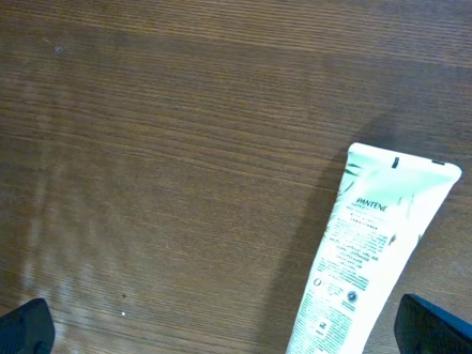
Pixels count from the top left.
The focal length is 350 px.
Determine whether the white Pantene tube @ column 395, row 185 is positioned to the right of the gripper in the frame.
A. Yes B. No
A
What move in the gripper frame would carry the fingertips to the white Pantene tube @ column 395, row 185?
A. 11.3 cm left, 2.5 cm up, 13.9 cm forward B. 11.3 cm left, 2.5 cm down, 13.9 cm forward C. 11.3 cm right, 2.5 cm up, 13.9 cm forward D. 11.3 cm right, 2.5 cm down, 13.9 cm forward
D
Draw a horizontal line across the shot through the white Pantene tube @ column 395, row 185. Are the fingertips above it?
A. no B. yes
A
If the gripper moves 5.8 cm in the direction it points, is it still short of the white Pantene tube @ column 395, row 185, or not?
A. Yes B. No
A
